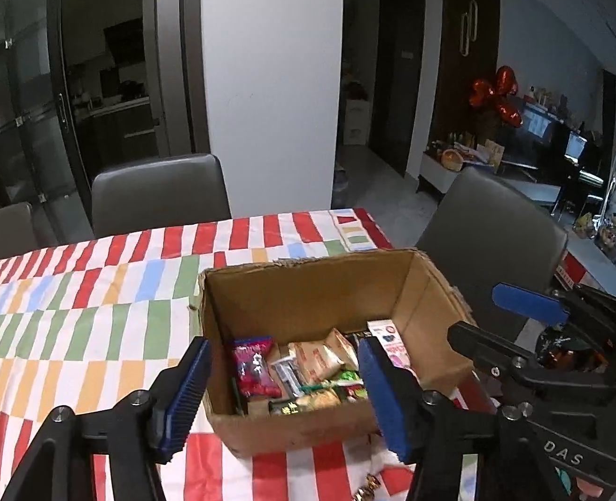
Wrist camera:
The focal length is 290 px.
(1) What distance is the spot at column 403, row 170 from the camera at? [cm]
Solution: 274.6 centimetres
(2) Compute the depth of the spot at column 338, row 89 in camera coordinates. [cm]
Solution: 117.0 centimetres
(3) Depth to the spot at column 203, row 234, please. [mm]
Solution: 563 millimetres
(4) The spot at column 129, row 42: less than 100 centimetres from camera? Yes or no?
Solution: no
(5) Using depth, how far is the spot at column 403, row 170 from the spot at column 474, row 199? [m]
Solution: 2.256 metres
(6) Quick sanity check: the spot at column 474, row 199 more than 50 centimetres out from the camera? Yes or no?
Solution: yes
